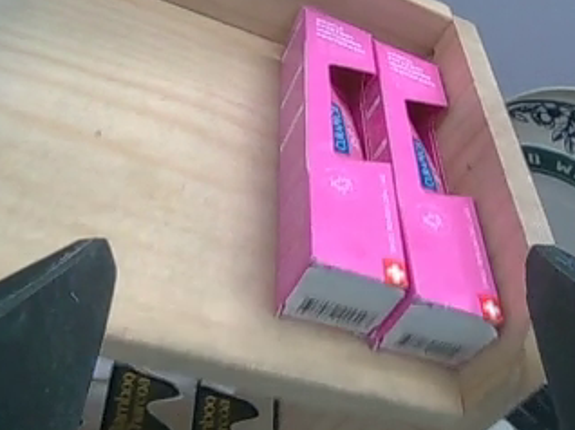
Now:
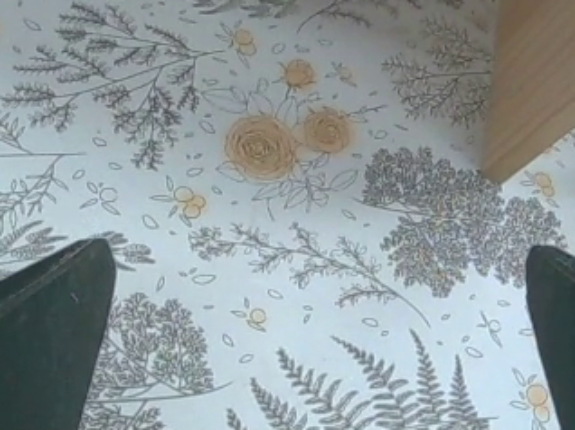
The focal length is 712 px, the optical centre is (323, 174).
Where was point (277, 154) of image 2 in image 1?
out of view
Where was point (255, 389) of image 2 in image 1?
out of view
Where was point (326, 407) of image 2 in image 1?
out of view
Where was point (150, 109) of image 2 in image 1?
out of view
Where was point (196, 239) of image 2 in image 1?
out of view
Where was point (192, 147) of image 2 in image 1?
out of view
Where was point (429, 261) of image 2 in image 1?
out of view
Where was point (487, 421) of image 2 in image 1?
out of view
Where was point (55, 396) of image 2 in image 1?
on the gripper
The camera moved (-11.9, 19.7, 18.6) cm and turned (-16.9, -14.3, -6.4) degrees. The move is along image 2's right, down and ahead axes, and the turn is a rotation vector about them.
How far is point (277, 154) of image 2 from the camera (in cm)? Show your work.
Same point in image 1: out of view, so can't triangulate
Estimated depth: about 38.8 cm
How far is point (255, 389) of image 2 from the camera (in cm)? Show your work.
Same point in image 1: out of view, so can't triangulate
Estimated depth: about 33.1 cm
